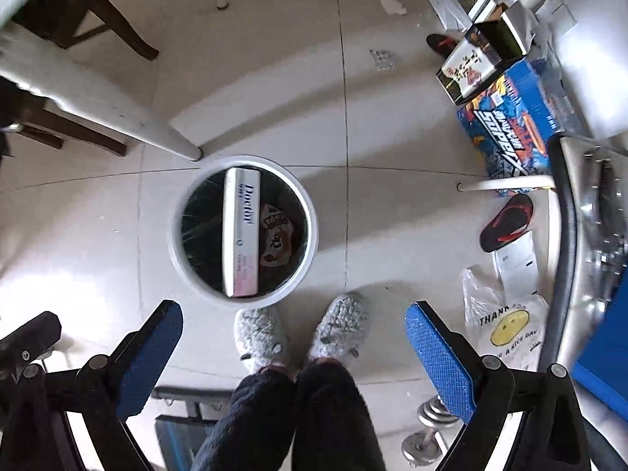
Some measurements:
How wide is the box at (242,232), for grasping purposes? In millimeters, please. 62 mm
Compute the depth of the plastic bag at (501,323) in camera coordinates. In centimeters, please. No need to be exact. 55 cm
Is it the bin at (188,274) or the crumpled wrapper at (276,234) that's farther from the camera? the crumpled wrapper
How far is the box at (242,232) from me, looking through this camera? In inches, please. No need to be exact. 18 in
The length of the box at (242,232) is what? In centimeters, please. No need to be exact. 21 cm
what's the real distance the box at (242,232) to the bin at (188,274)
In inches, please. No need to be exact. 5 in
